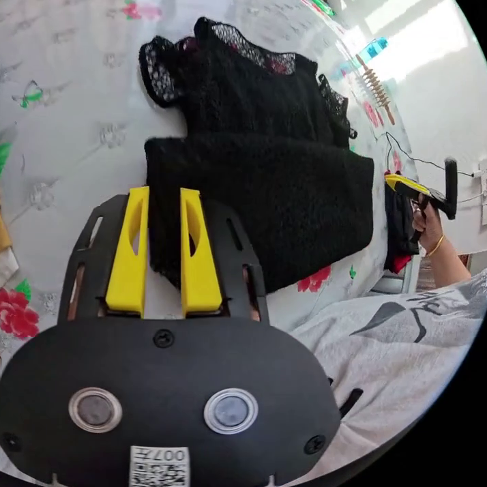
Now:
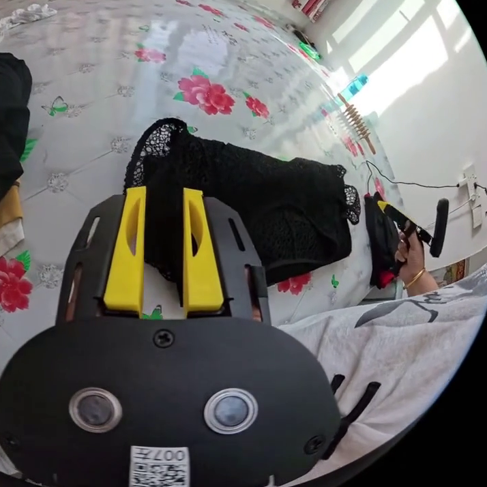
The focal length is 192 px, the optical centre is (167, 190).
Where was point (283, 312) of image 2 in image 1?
[301, 311]
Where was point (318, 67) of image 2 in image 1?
[333, 23]
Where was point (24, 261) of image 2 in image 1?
[24, 291]
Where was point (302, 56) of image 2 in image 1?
[315, 11]
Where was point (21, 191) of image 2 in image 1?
[4, 213]
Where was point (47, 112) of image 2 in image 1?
[19, 105]
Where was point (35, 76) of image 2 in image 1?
[3, 60]
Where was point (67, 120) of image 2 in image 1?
[43, 110]
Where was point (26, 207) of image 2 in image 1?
[14, 231]
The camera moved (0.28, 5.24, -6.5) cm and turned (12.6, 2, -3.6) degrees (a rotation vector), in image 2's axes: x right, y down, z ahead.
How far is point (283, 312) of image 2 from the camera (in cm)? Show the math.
In image 1: (301, 311)
Lens distortion: too large to triangulate
Depth ≈ 27.2 cm
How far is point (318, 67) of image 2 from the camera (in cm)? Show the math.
In image 1: (333, 23)
Lens distortion: too large to triangulate
Depth ≈ 88.9 cm
